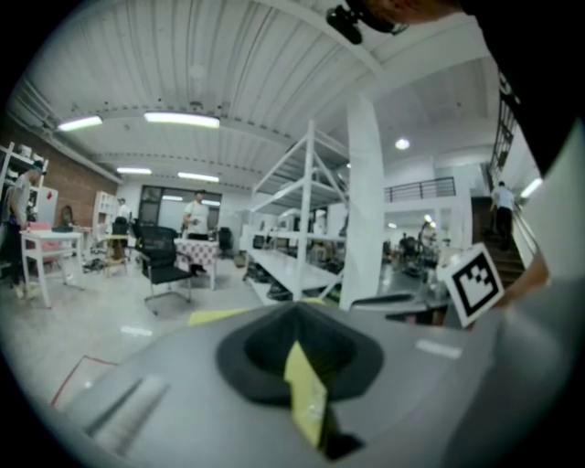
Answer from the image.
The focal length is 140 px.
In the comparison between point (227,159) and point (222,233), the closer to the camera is point (227,159).
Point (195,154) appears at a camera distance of 2.9 m.
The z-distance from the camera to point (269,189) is 2.5 m.
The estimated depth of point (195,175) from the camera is 3.5 m.
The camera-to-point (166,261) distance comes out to 1.4 m.
